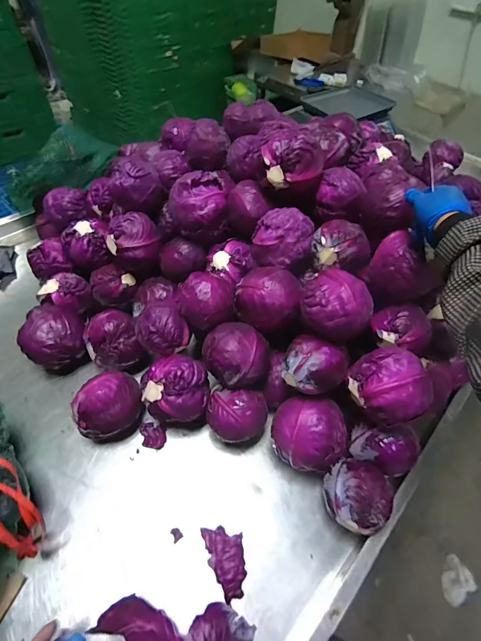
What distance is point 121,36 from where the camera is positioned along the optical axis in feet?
5.563

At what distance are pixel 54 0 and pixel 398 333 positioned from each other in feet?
8.432

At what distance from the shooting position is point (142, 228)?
0.640 metres

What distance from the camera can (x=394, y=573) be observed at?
3.650ft

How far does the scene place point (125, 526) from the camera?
509 mm

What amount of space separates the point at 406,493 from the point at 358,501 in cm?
11.3

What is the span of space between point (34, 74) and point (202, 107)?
1002 millimetres

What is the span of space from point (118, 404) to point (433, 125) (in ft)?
5.569

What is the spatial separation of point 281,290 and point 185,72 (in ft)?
6.328

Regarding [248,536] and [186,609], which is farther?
[248,536]

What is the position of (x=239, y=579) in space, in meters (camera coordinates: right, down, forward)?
(-0.002, 0.377, 0.473)

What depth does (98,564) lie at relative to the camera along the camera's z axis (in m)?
0.480

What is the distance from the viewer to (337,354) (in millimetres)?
500

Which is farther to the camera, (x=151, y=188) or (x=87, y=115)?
(x=87, y=115)

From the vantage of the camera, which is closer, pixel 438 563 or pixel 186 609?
pixel 186 609

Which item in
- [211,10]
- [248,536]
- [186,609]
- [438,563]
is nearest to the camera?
[186,609]

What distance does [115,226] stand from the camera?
635 millimetres

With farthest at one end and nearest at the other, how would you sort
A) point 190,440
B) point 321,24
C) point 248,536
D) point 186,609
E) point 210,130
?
point 321,24, point 210,130, point 190,440, point 248,536, point 186,609

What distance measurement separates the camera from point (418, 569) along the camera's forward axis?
110.0cm

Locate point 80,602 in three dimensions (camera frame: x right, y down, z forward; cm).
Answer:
(-22.2, 39.1, 45.0)

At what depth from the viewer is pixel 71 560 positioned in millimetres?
486

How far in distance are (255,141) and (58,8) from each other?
6.897ft

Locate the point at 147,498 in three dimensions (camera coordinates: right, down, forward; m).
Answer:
(-0.153, 0.291, 0.532)
